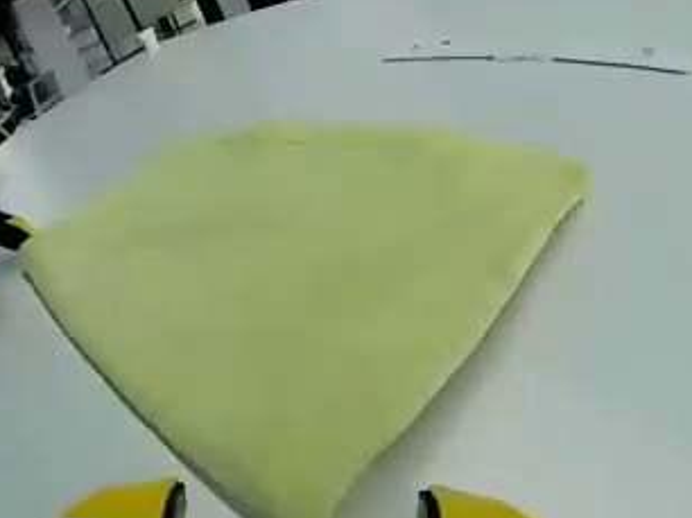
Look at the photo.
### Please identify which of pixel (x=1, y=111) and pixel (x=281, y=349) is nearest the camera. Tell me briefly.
Closer: pixel (x=281, y=349)

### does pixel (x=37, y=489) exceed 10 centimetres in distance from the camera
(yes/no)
yes

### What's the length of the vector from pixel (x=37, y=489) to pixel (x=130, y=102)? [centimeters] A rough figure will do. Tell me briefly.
It's about 75 centimetres.

